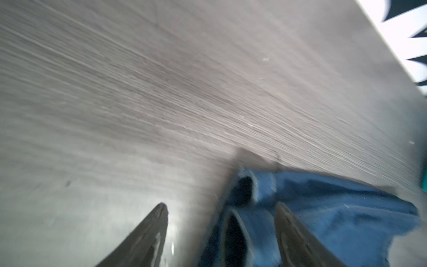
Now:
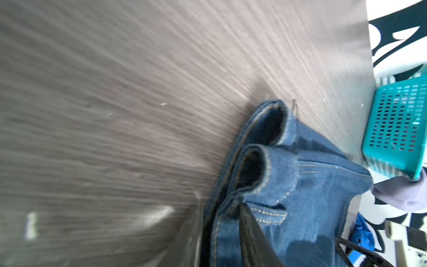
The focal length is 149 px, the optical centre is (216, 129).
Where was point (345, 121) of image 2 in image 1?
[380, 167]
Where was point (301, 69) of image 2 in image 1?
[308, 148]
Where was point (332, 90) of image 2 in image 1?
[352, 148]
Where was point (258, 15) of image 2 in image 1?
[266, 135]
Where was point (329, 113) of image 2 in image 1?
[349, 168]
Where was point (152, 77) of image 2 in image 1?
[210, 188]
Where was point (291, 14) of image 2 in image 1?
[293, 119]
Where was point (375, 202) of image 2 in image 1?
out of view
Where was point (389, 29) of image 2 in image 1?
out of view
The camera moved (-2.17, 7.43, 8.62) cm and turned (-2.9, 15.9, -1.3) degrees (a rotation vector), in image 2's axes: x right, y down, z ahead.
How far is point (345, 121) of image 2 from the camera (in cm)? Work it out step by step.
In image 1: (380, 167)
Lens distortion: small
Without the rotation = (380, 167) rotated by (2.9, -15.9, 1.3) degrees = (307, 155)
Shift in x = 307 - 345 = -38 px
Pixels from centre = 307 - 216 = 91 px
Depth = (focal length · move right - pixels from centre · move ahead) / shift = (149 · (-2.17) - 91 · 8.62) / (-38) = (-323.33 - 784.42) / (-38) = -1107.75 / (-38) = 29.2 cm
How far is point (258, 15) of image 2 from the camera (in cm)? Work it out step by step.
In image 1: (266, 135)
Lens distortion: small, but non-square pixels can throw off triangulation
Depth by eye ≈ 10.7 cm
